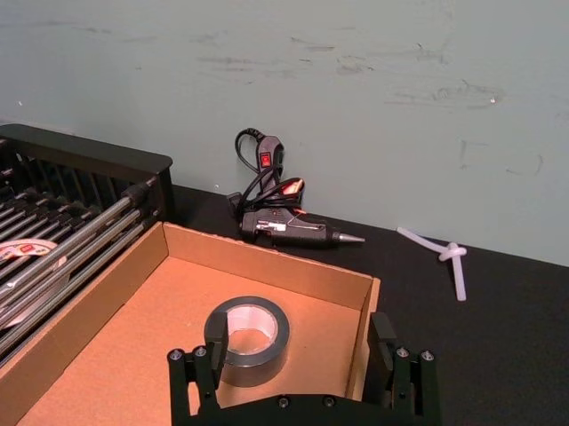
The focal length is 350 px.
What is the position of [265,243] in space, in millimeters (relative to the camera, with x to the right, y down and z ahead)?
(-22, 26, 362)

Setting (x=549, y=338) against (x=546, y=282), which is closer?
(x=549, y=338)

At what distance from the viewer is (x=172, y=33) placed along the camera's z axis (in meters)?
0.341

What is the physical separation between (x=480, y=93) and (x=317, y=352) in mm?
243

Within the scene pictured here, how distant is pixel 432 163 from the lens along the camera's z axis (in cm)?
32.8

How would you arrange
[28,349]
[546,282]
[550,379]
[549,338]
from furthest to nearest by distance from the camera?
[546,282] → [549,338] → [550,379] → [28,349]

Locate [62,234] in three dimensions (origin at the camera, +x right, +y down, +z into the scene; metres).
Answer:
(-0.223, 0.016, 0.345)

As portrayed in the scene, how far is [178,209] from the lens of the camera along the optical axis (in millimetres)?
410

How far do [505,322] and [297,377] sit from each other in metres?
0.182

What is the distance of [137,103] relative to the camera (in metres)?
0.403

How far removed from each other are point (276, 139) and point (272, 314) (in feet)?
0.582

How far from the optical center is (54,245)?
1.025 feet

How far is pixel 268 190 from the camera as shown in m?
0.347

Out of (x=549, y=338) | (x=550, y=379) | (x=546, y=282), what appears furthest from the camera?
(x=546, y=282)

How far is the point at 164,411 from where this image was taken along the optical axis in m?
0.222

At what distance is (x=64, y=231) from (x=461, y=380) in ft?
1.233

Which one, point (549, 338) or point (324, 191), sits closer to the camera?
point (549, 338)

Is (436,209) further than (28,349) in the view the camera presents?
Yes

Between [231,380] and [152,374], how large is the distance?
0.187 ft

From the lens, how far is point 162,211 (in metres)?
0.321

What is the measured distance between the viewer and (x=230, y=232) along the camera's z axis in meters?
0.375

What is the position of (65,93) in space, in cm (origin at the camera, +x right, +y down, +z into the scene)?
(-27.6, -15.6, 43.1)

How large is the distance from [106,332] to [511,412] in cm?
29.3
